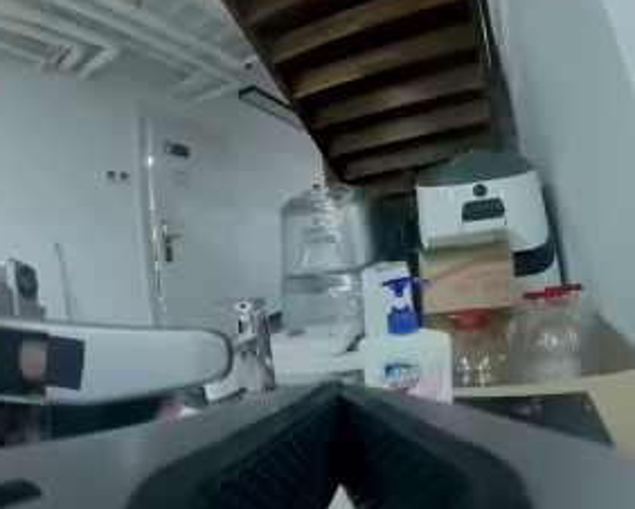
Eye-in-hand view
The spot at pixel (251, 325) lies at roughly 556 mm from the camera.
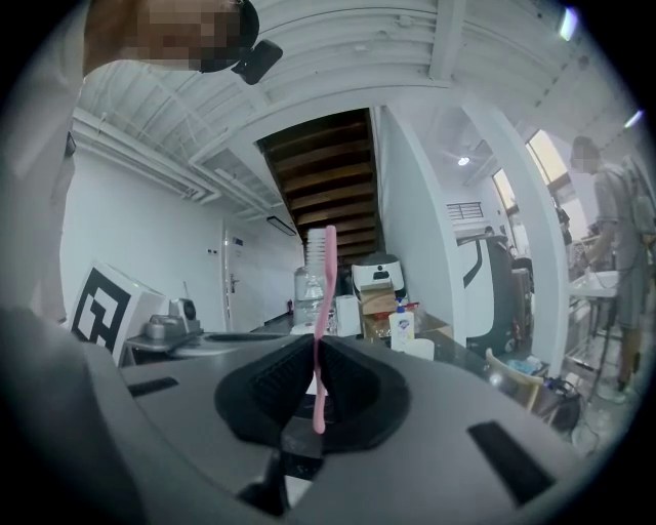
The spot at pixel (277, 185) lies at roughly 1769 mm from the camera.
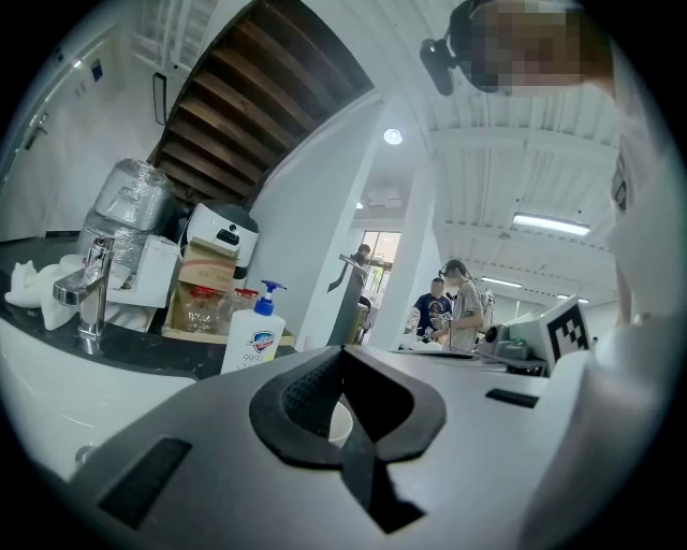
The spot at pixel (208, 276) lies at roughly 752 mm from the camera.
